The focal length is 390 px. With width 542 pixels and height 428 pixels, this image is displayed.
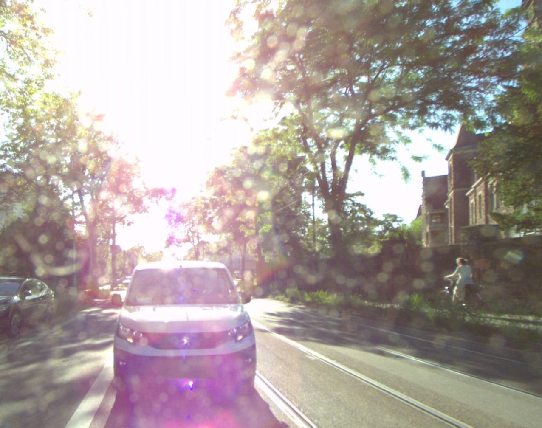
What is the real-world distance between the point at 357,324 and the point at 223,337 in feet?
31.1

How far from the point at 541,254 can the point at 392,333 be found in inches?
183

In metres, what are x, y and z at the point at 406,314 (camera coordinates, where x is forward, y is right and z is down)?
(11.82, 3.64, 2.92)

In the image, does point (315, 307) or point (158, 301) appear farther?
point (315, 307)

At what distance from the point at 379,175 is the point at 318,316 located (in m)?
8.46

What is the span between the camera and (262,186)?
84.1 ft

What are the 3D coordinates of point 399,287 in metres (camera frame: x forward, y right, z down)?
(18.45, 5.30, 3.34)

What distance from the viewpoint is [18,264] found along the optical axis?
23018 millimetres

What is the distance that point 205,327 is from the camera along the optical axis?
438 cm

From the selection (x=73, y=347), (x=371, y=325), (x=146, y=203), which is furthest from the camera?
(x=146, y=203)

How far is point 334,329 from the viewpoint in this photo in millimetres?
11825

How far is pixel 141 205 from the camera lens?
3729 centimetres

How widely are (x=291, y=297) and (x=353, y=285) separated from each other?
363 centimetres

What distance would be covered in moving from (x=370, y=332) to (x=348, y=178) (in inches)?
241

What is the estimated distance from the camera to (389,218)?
82586 millimetres

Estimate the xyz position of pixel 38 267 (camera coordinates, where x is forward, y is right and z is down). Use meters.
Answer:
(23.88, -16.25, 3.49)

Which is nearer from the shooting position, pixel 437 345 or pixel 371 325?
pixel 437 345

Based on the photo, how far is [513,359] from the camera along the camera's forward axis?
8.20 meters

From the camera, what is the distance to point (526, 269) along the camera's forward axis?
1293 cm

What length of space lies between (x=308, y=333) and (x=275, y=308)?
7161 millimetres

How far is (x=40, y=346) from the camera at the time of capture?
8157 mm

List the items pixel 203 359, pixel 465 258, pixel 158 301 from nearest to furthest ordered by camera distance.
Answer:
1. pixel 203 359
2. pixel 158 301
3. pixel 465 258

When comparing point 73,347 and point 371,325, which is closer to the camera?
point 73,347
